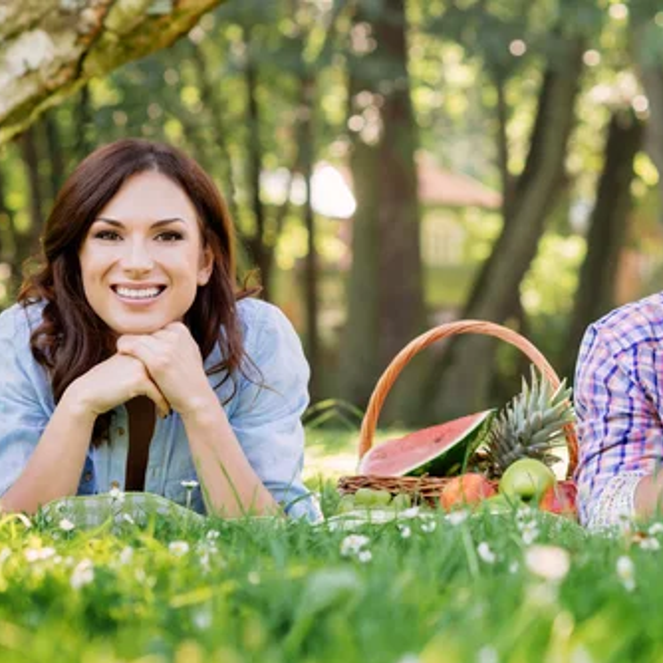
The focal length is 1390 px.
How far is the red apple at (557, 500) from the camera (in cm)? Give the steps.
Opposite edges: (565, 480), (565, 517)
Real size ≈ 14.3 cm
Size in pixels = 517 - 480 = 37 px
Depth = focal length · real size / size in pixels = 1390 · 14.3 / 37 = 537.2 cm
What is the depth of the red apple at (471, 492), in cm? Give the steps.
Opposite edges: (439, 496), (497, 484)
Real size ≈ 22.6 cm
Size in pixels = √((497 - 439)² + (496 - 484)²) = 59 px
Depth = focal length · real size / size in pixels = 1390 · 22.6 / 59 = 532.4 cm
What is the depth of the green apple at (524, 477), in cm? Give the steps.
Opposite edges: (499, 481), (556, 481)
Real size ≈ 21.7 cm
Size in pixels = 556 - 499 = 57 px
Depth = focal length · real size / size in pixels = 1390 · 21.7 / 57 = 529.2 cm
